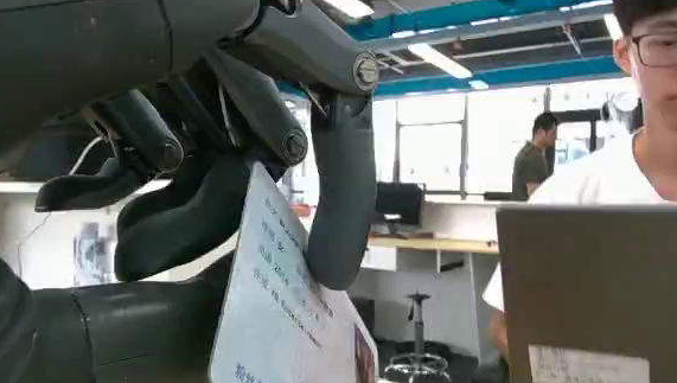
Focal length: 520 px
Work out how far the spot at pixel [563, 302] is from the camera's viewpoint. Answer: 290 mm.
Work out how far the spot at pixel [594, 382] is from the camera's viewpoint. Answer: 297 mm.
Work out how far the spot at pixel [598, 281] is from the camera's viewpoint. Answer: 277 mm.
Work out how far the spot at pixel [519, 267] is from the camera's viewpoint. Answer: 297 mm.
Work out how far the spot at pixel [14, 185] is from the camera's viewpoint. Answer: 842 mm.
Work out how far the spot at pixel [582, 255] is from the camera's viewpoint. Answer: 277 mm.
